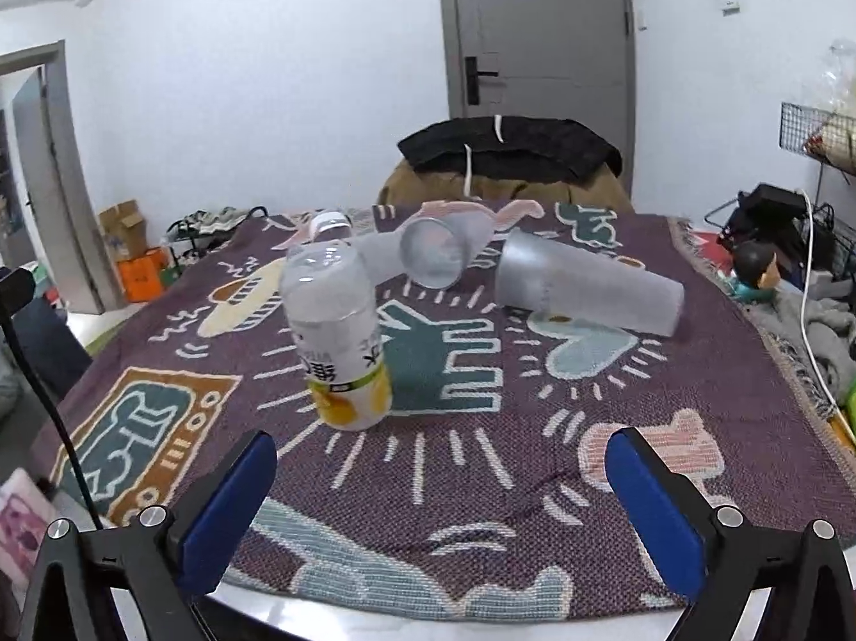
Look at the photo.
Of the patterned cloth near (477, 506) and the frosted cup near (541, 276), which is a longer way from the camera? the frosted cup
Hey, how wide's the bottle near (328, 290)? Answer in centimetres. 5.6 cm
